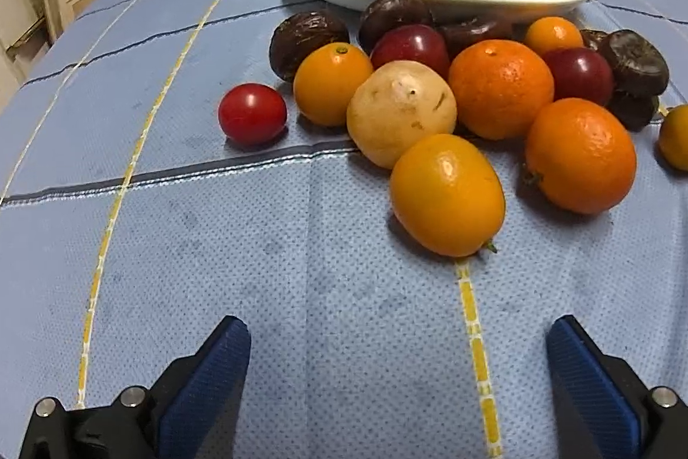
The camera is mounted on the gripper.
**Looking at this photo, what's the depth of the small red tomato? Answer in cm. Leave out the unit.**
14

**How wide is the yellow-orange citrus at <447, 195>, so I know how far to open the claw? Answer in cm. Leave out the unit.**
3

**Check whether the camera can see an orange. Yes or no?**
yes

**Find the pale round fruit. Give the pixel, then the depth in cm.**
<401, 112>, 12 cm

